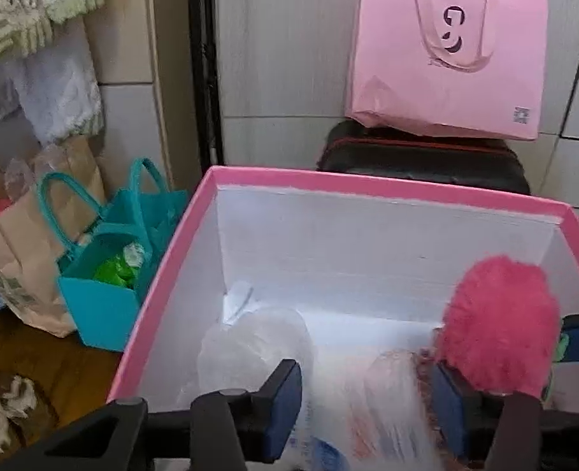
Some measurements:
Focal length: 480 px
**Question:** Which is nearest the camera out of the pink box at (388, 182) and the spot at (169, 16)?
[1] the pink box at (388, 182)
[2] the spot at (169, 16)
**Answer:** 1

**Question:** How far does the spot at (518, 355) lie from the point of view of this shot?
[1] 18.3 in
[2] 5.1 in
[3] 9.7 in
[4] 34.6 in
**Answer:** 2

**Question:** Looking at this photo, what's the depth of the spot at (117, 294)?
[1] 29.3 in
[2] 55.6 in
**Answer:** 1

**Question:** How far away does the spot at (36, 420) sit from the point where this was shot?
[1] 35.6 in
[2] 10.2 in
[3] 19.1 in
**Answer:** 1

**Question:** What's the z-distance of the spot at (96, 173) from the camera?
[1] 23.4 in
[2] 61.7 in
[3] 38.0 in
[4] 100.1 in
**Answer:** 3

